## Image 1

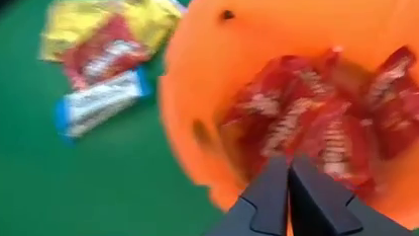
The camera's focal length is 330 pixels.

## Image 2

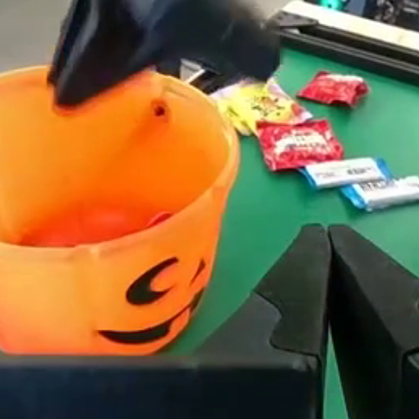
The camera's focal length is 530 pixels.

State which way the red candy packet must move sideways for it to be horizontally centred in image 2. left
